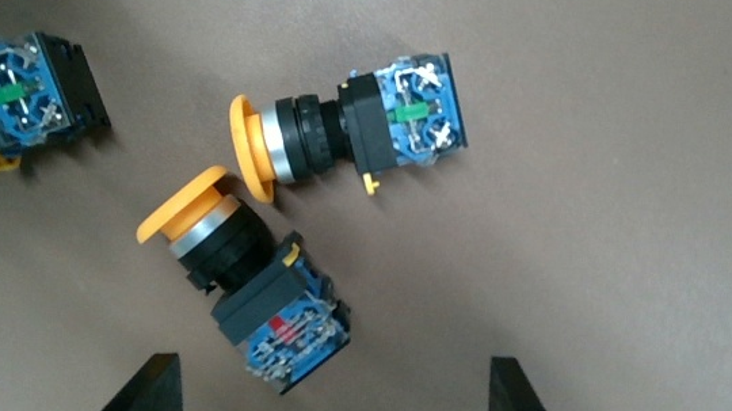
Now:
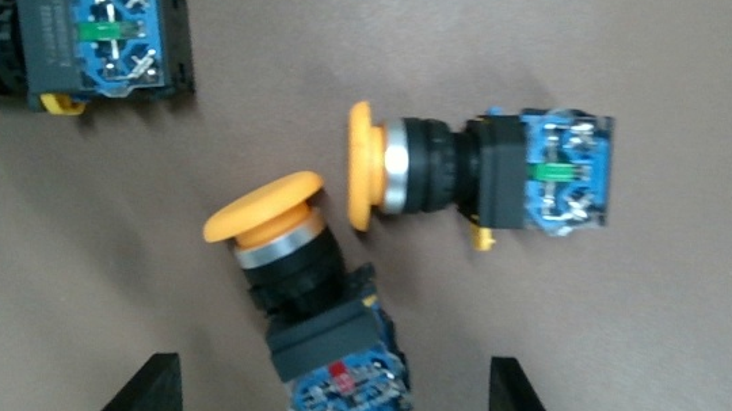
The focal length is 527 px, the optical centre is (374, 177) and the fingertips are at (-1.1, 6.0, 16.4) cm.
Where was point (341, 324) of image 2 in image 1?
[268, 285]
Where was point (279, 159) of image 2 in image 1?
[196, 162]
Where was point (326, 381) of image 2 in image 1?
[270, 336]
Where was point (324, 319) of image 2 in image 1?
[253, 284]
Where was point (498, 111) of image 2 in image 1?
[355, 73]
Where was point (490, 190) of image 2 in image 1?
[359, 142]
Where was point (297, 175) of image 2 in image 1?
[206, 171]
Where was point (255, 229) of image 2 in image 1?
[175, 223]
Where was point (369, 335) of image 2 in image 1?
[295, 288]
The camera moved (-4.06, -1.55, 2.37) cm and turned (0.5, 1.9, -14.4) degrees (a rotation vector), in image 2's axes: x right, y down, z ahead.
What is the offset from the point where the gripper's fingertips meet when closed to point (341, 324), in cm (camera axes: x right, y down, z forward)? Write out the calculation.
In image 1: (268, 285)
Lens distortion: small
Without the rotation = (268, 285) rotated by (-0.5, -1.9, 14.4) degrees = (225, 258)
Parallax in x = 225 - 341 = -116 px
Pixels from centre = 225 - 374 = -149 px
Depth = (focal length * move right - pixels from centre * move ahead) / parallax = (527 * (-4.06) - (-149) * 2.37) / (-116) = (-2139.62 - (-353.13)) / (-116) = -1786.49 / (-116) = 15.4 cm
Right of the camera = (x - centre x) * depth / focal length = (341 - 374) * 15.4 / 527 = -1.0 cm
Down from the camera = (y - centre y) * depth / focal length = (324 - 177) * 15.4 / 527 = 4.3 cm
From the fingertips = (right, down, depth) - fingertips = (-1.0, 4.3, 15.4) - (-1.1, 6.0, 16.4) = (0.1, -1.7, -1.0) cm
Would closing now pinch that exact spot? maybe
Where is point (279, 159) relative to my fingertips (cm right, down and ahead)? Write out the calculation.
In image 1: (196, 162)
Lens distortion: small
Without the rotation = (196, 162) rotated by (-0.5, -1.9, 14.4) degrees = (185, 120)
Parallax in x = 185 - 279 = -94 px
Pixels from centre = 185 - 374 = -189 px
Depth = (focal length * move right - pixels from centre * move ahead) / parallax = (527 * (-4.06) - (-189) * 2.37) / (-94) = (-2139.62 - (-447.93)) / (-94) = -1691.69 / (-94) = 18.0 cm
Right of the camera = (x - centre x) * depth / focal length = (279 - 374) * 18.0 / 527 = -3.2 cm
Down from the camera = (y - centre y) * depth / focal length = (159 - 177) * 18.0 / 527 = -0.6 cm
From the fingertips = (right, down, depth) - fingertips = (-3.2, -0.6, 18.0) - (-1.1, 6.0, 16.4) = (-2.1, -6.6, 1.6) cm
Would closing now pinch that exact spot? no
